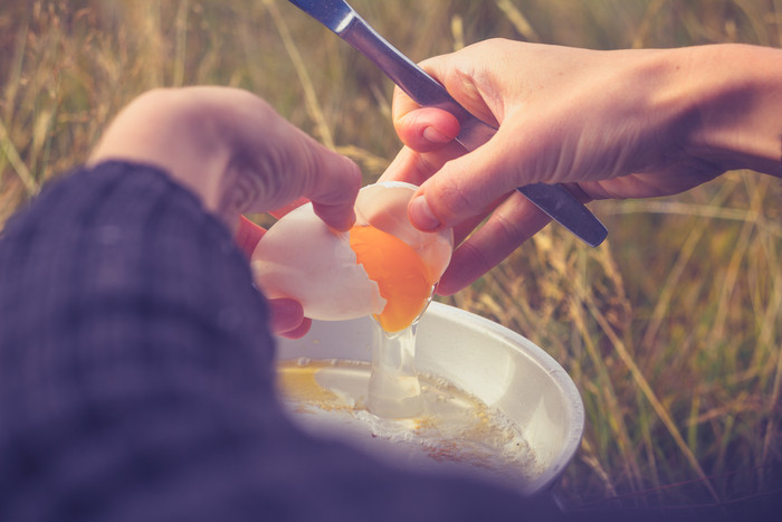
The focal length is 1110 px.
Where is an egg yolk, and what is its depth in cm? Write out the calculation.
Position in the image: (392, 275)
Edges: (368, 226), (415, 319)
Span in pixels = sqrt((415 - 368)**2 + (319 - 226)**2) = 104 px
Physical span ~ 3.5 cm
Distance = focal length * physical span / span in pixels = 1110 * 3.5 / 104 = 37.4 cm
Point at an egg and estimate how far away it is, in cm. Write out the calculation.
Position in the image: (354, 261)
Edges: (251, 265), (450, 254)
Span in pixels = sqrt((450 - 251)**2 + (265 - 254)**2) = 199 px
Physical span ~ 6.6 cm
Distance = focal length * physical span / span in pixels = 1110 * 6.6 / 199 = 36.8 cm
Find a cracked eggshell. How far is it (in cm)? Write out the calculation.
Position in the image: (314, 268)
Edges: (265, 234), (378, 313)
Span in pixels = sqrt((378 - 265)**2 + (313 - 234)**2) = 138 px
Physical span ~ 4.5 cm
Distance = focal length * physical span / span in pixels = 1110 * 4.5 / 138 = 36.2 cm
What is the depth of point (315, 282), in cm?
36.4
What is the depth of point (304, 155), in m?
0.316
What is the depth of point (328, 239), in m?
0.363
